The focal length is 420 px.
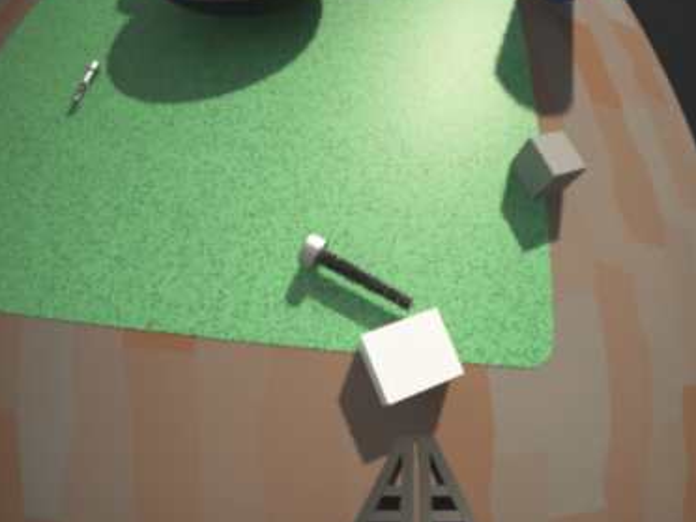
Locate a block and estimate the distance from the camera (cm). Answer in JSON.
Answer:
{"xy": [408, 356], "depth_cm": 16.2}

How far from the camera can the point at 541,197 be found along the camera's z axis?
217 millimetres

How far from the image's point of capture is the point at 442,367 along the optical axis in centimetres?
16.1

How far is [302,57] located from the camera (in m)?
0.242

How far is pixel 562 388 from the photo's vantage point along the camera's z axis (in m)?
0.178

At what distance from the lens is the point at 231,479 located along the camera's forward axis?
0.155 meters

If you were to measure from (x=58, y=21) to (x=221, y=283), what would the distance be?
0.977 ft

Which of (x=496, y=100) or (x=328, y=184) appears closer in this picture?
(x=328, y=184)

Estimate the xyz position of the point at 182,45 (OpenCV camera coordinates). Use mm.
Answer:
(-113, -145, 244)

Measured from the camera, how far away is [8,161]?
20.8 cm

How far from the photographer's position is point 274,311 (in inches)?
7.21

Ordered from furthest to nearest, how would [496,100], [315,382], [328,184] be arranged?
[496,100]
[328,184]
[315,382]

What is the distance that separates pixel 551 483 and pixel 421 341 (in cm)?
9.6

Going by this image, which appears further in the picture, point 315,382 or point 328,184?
point 328,184

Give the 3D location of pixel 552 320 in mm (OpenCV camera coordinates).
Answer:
(102, 28, 190)

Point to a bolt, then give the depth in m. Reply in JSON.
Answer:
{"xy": [335, 264], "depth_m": 0.182}

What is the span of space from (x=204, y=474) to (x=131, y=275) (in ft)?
0.319

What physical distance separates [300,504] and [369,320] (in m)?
0.086

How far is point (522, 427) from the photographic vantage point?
6.69 inches
